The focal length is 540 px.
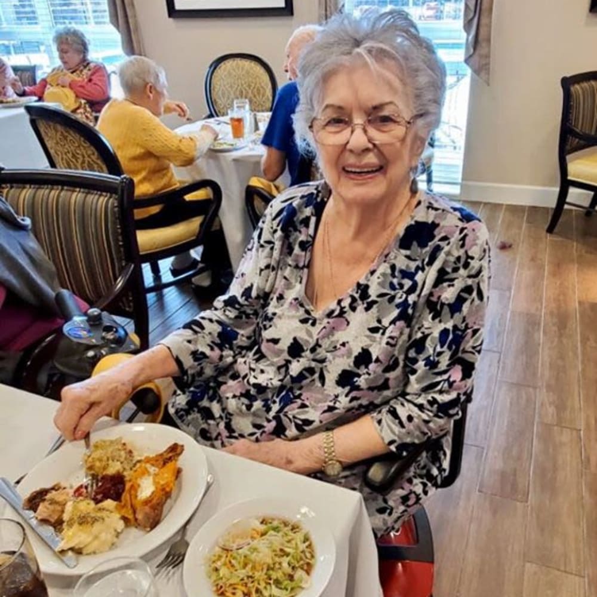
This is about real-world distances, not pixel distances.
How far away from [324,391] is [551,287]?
2232mm

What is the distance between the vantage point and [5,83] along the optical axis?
452 centimetres

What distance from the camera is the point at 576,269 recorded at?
3.09m

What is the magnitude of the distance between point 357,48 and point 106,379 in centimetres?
80

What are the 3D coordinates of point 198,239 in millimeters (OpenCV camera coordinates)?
(-509, -303, 2756)

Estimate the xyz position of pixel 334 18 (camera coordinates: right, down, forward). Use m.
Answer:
(0.07, -0.57, 1.11)

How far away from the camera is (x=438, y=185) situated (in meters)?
4.34

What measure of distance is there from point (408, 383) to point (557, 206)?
9.28 feet

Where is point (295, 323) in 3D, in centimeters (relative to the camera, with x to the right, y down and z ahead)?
(-1, 6, 120)

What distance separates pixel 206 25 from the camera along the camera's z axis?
436cm

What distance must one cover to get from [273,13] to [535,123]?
2084mm

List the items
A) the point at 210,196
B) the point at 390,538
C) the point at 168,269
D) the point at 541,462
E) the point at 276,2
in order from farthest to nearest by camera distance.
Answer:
the point at 276,2 > the point at 168,269 > the point at 210,196 > the point at 541,462 > the point at 390,538

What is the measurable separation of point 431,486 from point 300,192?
73cm

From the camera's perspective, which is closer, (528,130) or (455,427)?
(455,427)

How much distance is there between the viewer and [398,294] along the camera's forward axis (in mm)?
1101

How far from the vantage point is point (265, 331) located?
4.08 feet

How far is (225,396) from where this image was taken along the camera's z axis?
1.26 m

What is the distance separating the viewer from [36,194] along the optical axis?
1.74 m

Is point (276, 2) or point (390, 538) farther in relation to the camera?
point (276, 2)

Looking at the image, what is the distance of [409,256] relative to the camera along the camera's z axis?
111 centimetres

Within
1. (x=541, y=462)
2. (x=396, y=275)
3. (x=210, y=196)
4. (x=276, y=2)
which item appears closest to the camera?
(x=396, y=275)

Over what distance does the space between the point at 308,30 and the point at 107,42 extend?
11.1 ft
